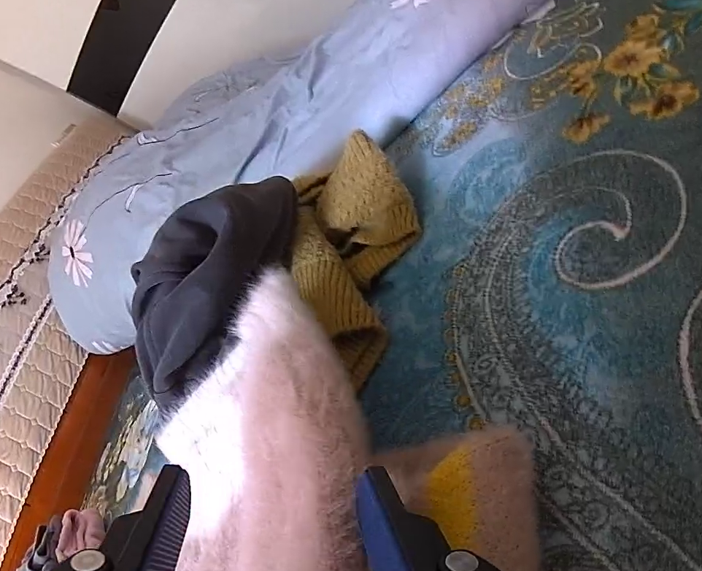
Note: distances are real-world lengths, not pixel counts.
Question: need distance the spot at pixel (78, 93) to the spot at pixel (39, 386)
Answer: 138.5 cm

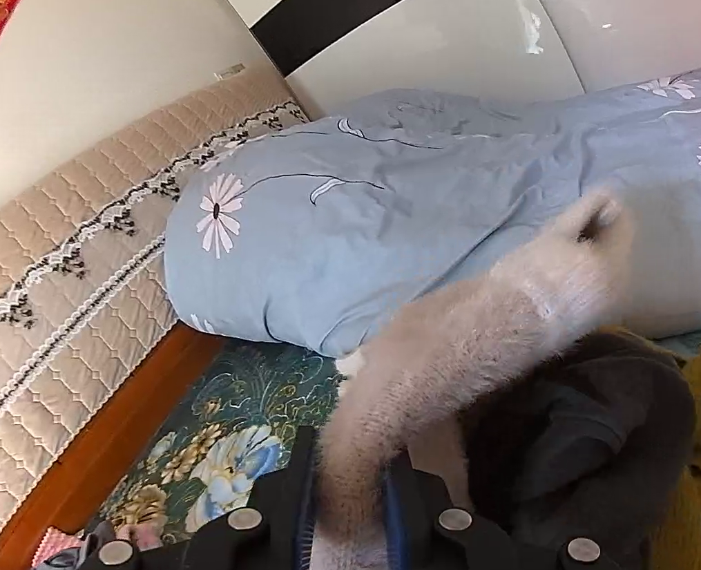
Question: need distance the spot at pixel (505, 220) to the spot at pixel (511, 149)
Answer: 20.9 cm

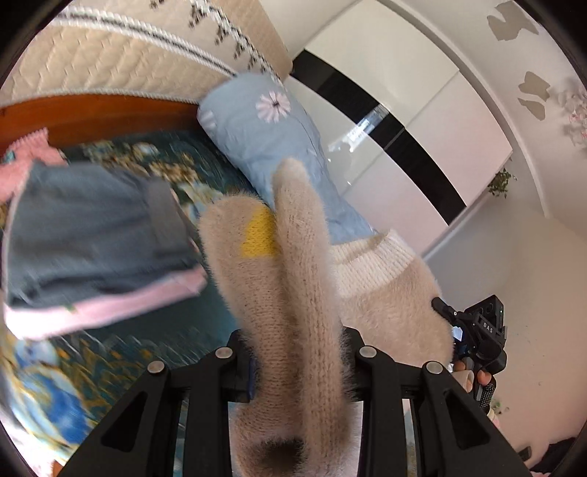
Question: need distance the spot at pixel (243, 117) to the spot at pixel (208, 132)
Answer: 13.7 cm

